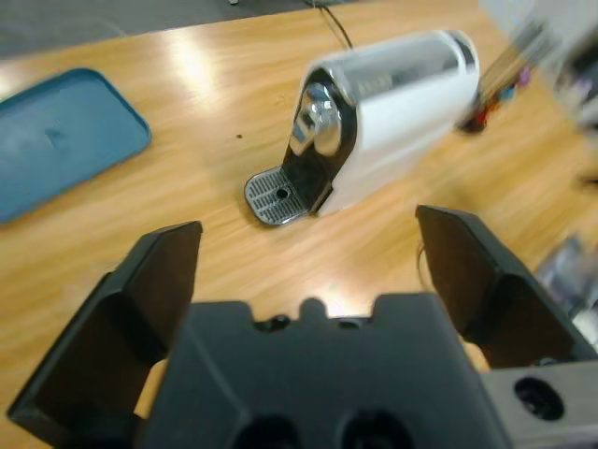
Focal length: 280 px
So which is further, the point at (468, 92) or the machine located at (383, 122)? The point at (468, 92).
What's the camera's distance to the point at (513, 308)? 7.4 centimeters.
